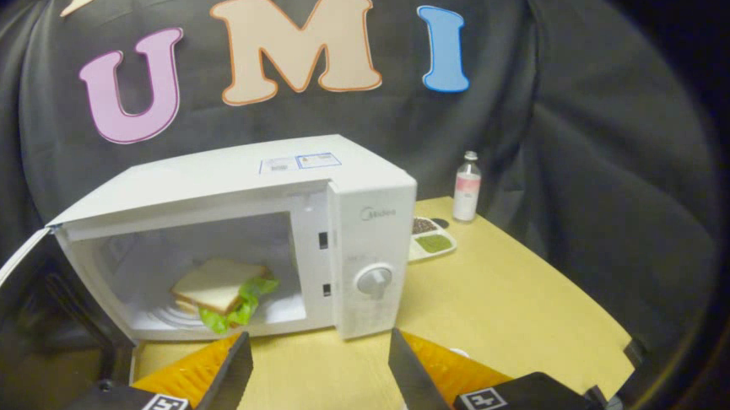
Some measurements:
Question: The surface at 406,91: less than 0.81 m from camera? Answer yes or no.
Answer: Yes.

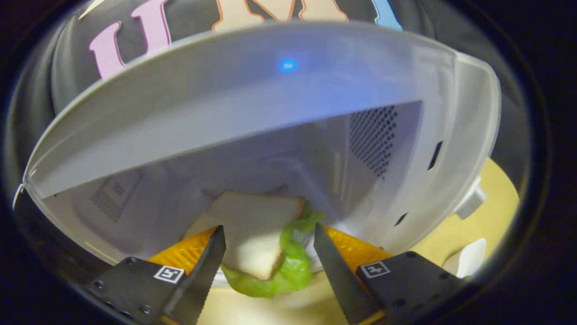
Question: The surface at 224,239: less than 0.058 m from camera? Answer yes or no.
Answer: No.

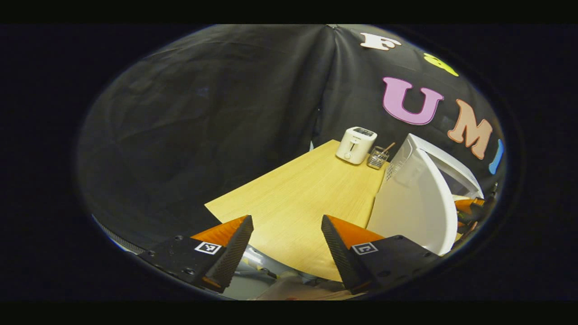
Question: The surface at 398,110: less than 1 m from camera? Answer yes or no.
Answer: Yes.

